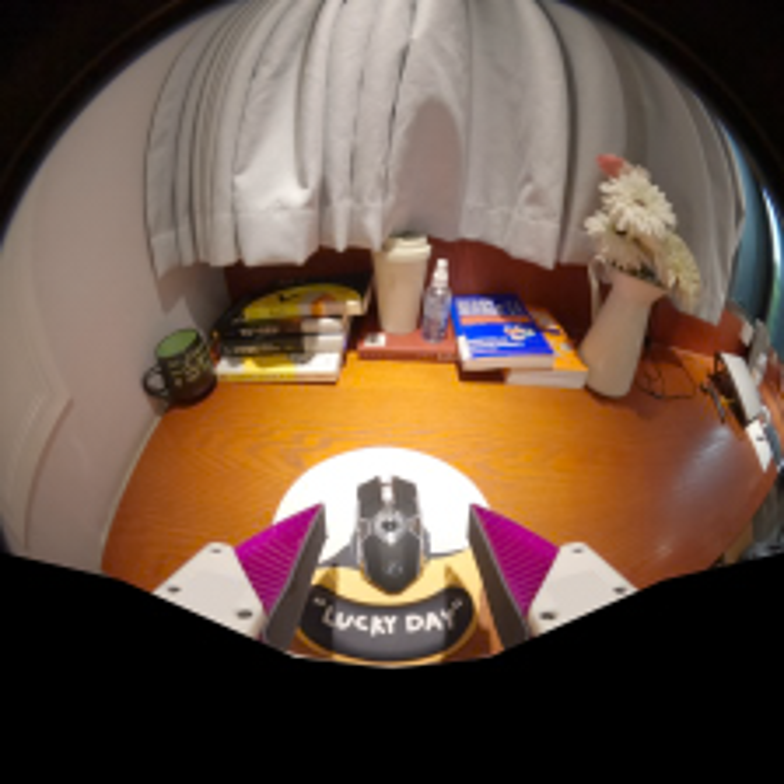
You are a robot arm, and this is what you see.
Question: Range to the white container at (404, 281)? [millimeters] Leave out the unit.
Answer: 452

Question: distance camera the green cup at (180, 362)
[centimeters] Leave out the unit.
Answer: 36.8

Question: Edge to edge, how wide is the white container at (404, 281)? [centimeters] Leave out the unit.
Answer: 7.1

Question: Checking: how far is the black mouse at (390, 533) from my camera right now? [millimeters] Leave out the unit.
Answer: 248

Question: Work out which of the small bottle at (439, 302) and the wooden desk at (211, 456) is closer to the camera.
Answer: wooden desk

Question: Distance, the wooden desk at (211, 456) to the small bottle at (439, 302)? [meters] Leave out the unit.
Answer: 0.398

